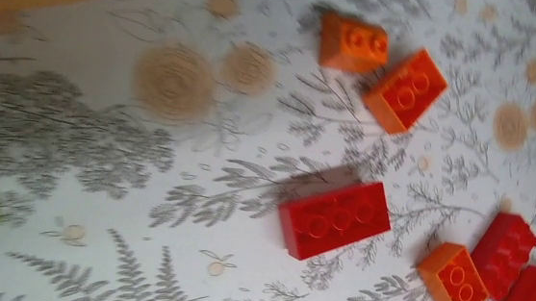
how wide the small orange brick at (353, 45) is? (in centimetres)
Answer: Side to side, the width of the small orange brick at (353, 45) is about 4.2cm.
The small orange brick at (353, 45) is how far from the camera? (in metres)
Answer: From where the picture was taken, the small orange brick at (353, 45) is about 0.208m away.
